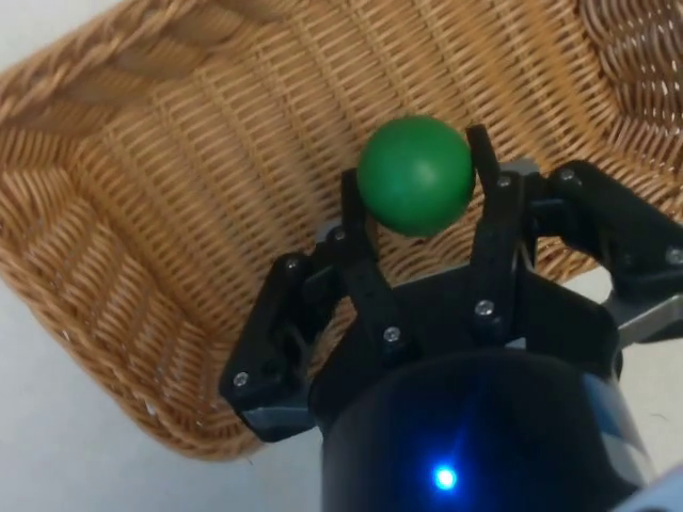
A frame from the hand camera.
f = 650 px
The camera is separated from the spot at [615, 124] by 32.0 cm.
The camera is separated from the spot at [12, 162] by 27.5 cm.
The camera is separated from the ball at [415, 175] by 19.7 cm.
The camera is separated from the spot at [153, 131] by 30.7 cm.
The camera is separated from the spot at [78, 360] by 28.9 cm.
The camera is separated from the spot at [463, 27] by 30.0 cm.
